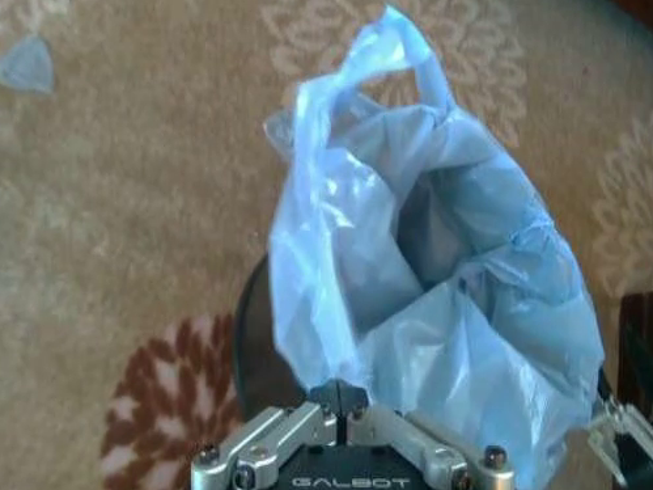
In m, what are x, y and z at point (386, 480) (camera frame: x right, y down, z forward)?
(0.019, 0.056, 0.133)

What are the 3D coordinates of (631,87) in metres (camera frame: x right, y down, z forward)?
(0.560, -0.217, 0.794)

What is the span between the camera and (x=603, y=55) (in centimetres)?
78.9

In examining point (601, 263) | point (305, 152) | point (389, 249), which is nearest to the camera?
point (305, 152)

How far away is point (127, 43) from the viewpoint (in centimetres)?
51.6

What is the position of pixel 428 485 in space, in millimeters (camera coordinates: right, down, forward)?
(31, 55, 130)

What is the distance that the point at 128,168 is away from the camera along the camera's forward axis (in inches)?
19.20

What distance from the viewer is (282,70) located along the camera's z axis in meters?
0.578

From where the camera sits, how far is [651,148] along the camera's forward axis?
2.559 ft

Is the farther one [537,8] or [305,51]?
[537,8]

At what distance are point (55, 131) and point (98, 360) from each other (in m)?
0.200

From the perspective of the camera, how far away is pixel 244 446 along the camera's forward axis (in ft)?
0.473

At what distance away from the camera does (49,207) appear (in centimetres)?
45.2

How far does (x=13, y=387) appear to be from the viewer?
1.340 ft

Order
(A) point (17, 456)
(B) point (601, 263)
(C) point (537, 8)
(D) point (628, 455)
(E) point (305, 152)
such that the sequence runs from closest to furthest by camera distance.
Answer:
(E) point (305, 152), (D) point (628, 455), (A) point (17, 456), (B) point (601, 263), (C) point (537, 8)

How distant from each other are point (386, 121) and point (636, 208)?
66.1 centimetres

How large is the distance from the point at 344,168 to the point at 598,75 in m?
0.714

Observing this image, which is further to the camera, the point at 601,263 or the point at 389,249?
the point at 601,263

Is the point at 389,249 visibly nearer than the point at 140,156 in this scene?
Yes

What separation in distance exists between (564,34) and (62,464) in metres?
0.891

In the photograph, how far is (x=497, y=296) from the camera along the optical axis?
1.111 ft

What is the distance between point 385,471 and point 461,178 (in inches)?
9.58

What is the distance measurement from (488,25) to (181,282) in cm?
58.2
